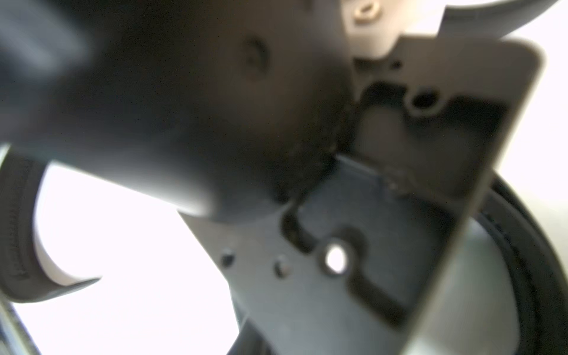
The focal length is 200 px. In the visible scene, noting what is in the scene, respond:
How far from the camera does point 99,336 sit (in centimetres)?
18.1

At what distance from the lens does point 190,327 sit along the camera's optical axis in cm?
16.5

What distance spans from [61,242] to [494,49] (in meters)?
0.345

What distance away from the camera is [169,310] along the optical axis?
17.1cm

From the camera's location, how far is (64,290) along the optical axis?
0.650 feet

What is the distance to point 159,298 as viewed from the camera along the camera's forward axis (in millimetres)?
176

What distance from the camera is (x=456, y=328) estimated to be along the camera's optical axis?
0.119 m

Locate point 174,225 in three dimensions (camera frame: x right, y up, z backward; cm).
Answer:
(-10.5, -4.4, -18.7)

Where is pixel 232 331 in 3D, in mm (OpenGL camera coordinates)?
(-17, -46, -63)

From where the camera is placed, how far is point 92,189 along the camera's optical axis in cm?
21.8

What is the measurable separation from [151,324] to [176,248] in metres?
0.062

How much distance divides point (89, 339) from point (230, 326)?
14.3 cm

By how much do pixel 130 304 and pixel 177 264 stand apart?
57 millimetres

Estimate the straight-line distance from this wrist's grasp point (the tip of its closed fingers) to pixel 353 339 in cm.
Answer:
6.4

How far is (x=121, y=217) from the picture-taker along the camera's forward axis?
0.662 feet

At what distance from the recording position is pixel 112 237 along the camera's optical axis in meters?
0.199

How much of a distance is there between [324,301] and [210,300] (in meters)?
0.162

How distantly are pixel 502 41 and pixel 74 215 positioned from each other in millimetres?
334

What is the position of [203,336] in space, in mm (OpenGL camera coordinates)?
(-67, -122, -161)
